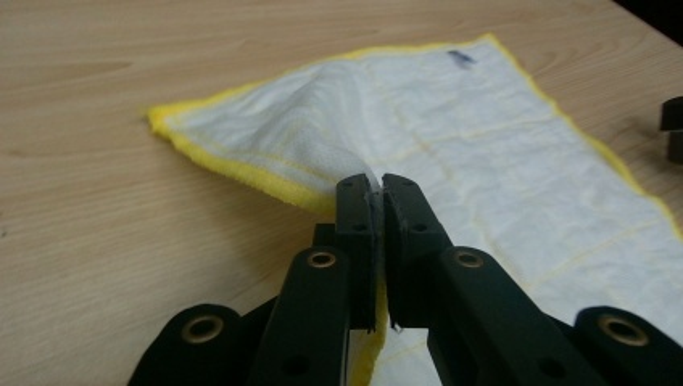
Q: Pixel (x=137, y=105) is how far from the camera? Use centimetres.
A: 18.0 centimetres
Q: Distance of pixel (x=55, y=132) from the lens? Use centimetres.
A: 16.0 centimetres
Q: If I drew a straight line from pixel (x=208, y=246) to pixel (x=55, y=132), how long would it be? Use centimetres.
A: 9.3 centimetres
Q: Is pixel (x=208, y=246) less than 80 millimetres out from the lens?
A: no
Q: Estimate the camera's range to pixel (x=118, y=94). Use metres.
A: 0.181 metres
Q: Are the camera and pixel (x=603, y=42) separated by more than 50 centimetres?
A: no
